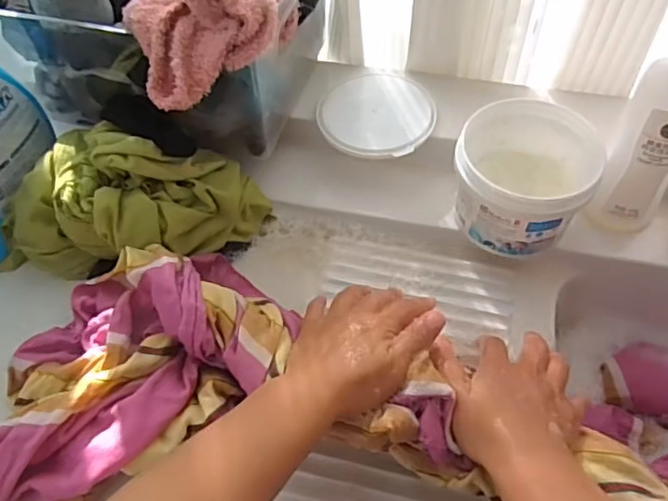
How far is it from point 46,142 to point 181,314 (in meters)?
0.288

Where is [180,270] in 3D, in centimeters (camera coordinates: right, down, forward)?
(-13.3, 1.7, 51.6)

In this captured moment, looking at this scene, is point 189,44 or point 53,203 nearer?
point 189,44

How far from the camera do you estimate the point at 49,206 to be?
569 millimetres

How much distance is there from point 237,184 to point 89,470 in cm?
29.6

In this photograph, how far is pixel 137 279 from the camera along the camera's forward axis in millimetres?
490

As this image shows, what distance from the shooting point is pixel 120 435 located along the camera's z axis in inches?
17.29

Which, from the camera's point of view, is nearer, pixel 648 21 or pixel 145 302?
pixel 145 302

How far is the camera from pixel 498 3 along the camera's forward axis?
0.593 m

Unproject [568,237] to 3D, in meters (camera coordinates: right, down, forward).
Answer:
(0.258, -0.014, 0.655)

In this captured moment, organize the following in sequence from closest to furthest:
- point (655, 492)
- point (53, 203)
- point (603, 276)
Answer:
1. point (655, 492)
2. point (53, 203)
3. point (603, 276)

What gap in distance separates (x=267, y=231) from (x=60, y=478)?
1.003 ft

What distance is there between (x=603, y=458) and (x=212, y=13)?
455mm

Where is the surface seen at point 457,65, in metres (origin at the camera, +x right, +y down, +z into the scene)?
(0.141, -0.212, 0.680)

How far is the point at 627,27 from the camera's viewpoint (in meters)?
0.586

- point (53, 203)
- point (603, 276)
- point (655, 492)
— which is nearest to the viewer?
point (655, 492)

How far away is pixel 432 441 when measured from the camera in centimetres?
42.7

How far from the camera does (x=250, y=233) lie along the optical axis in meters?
0.627

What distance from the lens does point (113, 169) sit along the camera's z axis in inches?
21.80

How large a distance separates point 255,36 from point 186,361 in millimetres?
273

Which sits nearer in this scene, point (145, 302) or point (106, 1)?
point (145, 302)

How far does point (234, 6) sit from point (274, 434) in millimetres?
327

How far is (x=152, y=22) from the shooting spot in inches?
19.72
